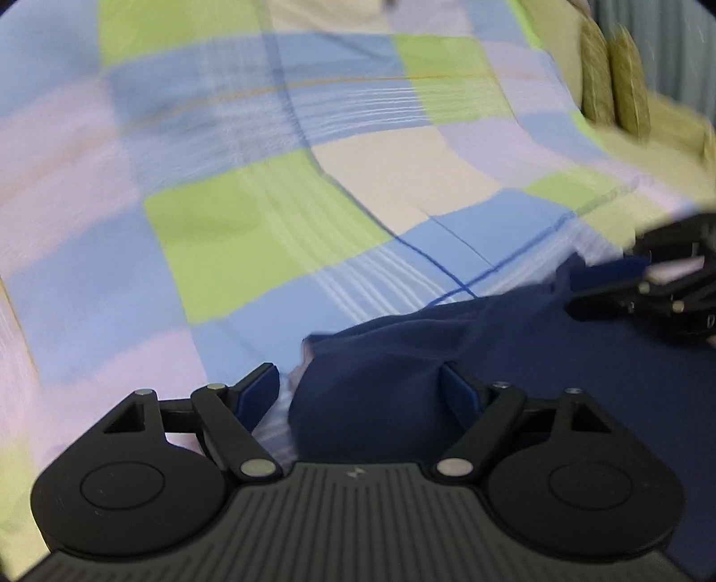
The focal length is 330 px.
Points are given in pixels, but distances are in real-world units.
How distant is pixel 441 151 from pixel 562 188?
16.0 cm

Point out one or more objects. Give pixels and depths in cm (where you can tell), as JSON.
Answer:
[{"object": "checked sheet", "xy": [251, 233], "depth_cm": 28.1}, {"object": "dark navy garment", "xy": [515, 358]}]

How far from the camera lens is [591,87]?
67.8 cm

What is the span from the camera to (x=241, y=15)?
24.1 centimetres

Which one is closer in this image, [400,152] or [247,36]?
[247,36]

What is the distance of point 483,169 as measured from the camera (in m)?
0.380

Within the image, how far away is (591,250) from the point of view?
0.817 ft

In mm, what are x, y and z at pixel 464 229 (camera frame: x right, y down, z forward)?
(94, -53, 279)

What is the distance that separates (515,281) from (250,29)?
1.152 ft

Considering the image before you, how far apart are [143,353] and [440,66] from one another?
0.499 metres

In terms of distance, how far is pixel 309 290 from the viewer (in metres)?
0.238

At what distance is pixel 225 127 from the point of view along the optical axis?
0.273 metres

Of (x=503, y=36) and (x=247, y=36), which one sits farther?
(x=503, y=36)

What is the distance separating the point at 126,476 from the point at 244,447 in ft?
0.094

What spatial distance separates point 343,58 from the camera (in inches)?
12.82

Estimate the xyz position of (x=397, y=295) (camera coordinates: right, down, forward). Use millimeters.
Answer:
(28, 4, 228)

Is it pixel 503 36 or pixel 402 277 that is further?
pixel 503 36

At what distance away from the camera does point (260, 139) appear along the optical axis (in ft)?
0.967
